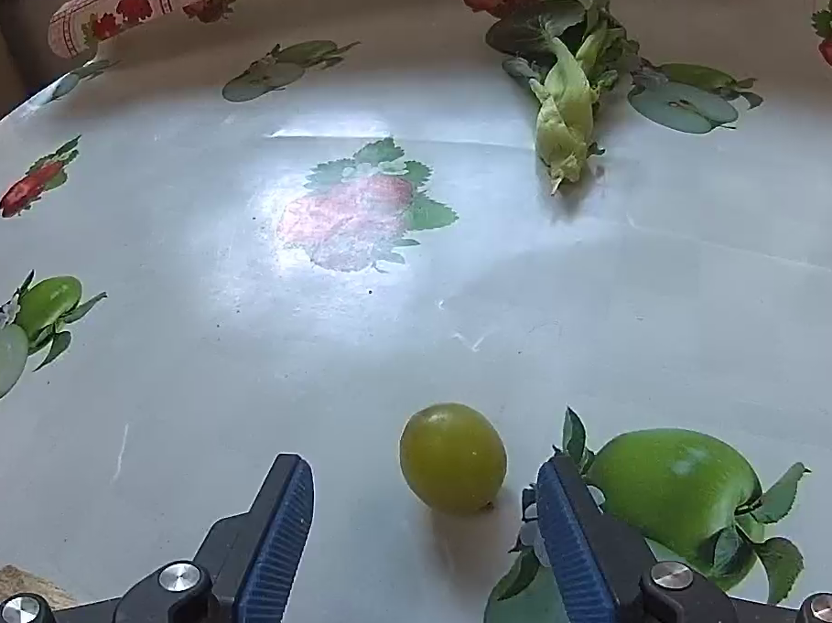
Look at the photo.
<question>Would you mind estimating how wide the green fruit at pixel (450, 451) is (mm)? Leave out the unit.</question>
<answer>25</answer>
<question>Estimate the distance between the camera and the green fruit at pixel (450, 451). (Unit: mm) Leave out the unit.</question>
<answer>126</answer>
